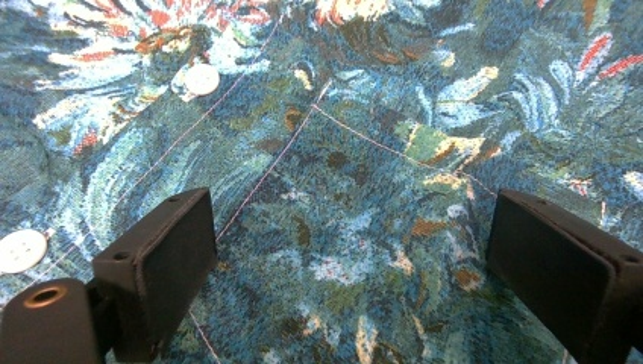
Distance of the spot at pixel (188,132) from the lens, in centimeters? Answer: 12 centimeters
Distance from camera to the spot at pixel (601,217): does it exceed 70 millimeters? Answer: Yes
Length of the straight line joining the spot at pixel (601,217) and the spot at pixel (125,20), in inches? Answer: 8 inches
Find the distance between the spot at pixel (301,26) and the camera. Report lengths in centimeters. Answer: 14 centimeters
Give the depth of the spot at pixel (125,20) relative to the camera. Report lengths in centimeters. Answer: 14 centimeters
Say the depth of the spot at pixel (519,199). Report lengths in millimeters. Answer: 77 millimeters
